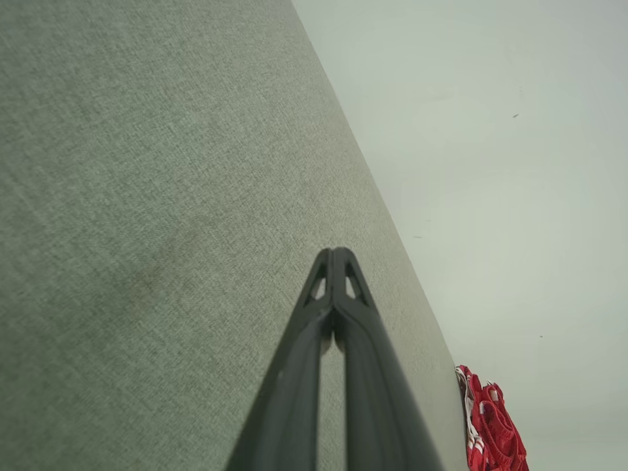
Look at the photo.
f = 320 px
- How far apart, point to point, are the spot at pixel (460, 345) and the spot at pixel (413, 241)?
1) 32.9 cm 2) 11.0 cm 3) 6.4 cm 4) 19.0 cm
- 1)
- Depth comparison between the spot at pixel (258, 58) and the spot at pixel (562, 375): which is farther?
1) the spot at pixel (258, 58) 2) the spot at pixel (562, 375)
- 2)
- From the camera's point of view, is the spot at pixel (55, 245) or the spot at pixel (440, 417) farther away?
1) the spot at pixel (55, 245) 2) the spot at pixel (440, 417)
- 2)
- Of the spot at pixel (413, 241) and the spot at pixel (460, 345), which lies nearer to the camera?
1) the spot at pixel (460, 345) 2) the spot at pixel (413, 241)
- 2)
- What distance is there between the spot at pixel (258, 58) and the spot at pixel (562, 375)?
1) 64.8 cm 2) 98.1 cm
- 2)
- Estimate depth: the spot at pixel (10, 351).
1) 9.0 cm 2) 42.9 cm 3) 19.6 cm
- 1)
